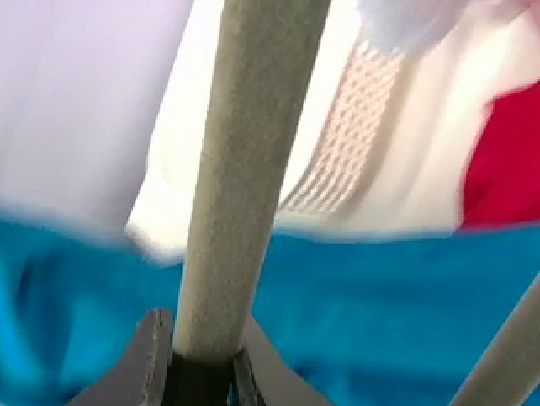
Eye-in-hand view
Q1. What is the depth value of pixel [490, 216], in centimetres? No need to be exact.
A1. 44 centimetres

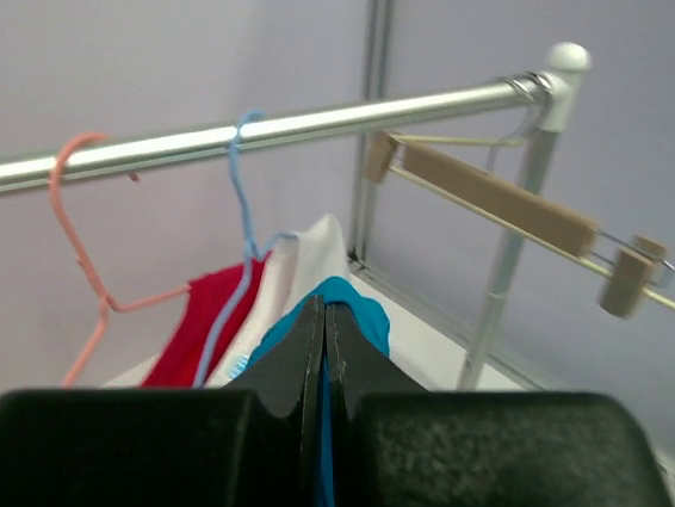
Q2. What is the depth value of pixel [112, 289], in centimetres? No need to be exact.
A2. 62 centimetres

